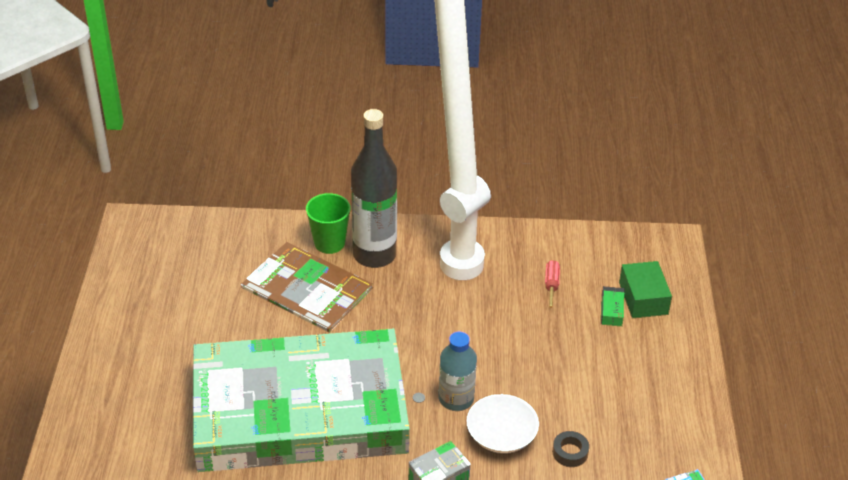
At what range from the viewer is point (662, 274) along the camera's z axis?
2.278 meters

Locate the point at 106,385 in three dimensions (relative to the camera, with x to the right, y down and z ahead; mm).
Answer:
(-497, 228, 2140)

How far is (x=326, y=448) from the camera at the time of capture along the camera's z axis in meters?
2.019

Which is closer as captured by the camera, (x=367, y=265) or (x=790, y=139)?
(x=367, y=265)

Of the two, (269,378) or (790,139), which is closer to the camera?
(269,378)

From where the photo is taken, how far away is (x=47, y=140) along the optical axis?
3.880 m

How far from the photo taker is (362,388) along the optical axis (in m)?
2.067

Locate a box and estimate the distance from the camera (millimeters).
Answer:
(612, 306), 2252 millimeters

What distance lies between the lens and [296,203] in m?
3.703

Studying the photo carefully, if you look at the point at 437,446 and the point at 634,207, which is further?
the point at 634,207

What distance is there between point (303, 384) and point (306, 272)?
0.297 metres

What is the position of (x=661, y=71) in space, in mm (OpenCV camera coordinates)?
(725, -514, 4173)

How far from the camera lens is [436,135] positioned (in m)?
3.927

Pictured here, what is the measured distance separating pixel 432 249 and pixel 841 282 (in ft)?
5.113

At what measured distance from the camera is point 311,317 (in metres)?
2.241

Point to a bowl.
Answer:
(502,423)

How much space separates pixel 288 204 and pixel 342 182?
170 millimetres

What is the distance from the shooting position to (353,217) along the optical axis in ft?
7.519

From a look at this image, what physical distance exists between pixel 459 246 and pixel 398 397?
0.339 meters
